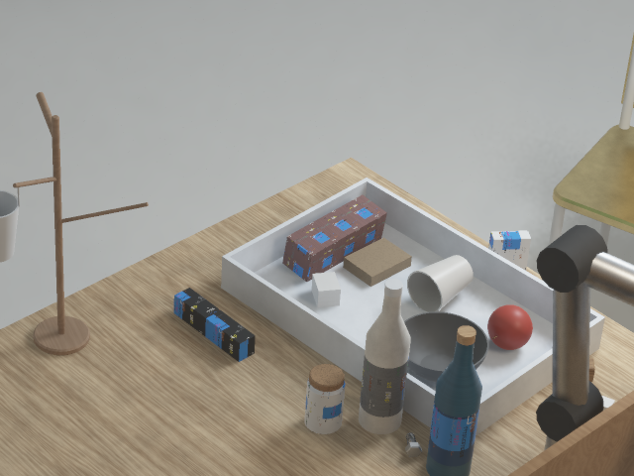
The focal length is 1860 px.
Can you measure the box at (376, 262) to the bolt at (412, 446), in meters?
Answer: I get 0.52 m.
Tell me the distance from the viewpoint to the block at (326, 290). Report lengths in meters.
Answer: That's 3.49 m.
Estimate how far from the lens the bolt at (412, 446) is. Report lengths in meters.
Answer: Around 3.18 m.
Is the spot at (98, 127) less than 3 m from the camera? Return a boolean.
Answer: False
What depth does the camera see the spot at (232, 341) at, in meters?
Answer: 3.36 m or so.
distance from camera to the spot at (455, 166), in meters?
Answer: Close to 5.53 m.
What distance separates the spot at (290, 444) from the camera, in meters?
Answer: Depth: 3.20 m.
